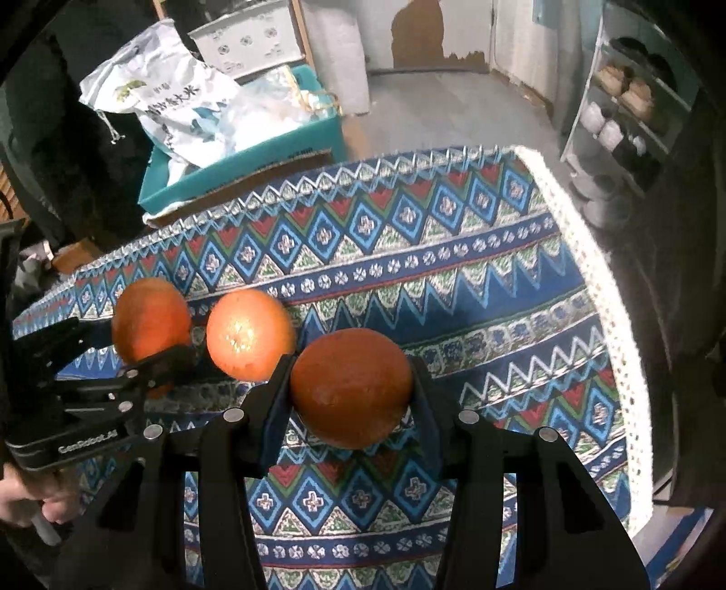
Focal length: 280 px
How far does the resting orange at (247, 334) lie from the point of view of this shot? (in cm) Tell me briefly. The camera is 16.2cm from the resting orange at (247, 334).
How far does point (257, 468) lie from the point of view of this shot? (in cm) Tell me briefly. The camera is 6.2cm from point (257, 468).
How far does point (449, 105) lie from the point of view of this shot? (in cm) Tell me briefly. The camera is 93.5cm from point (449, 105).
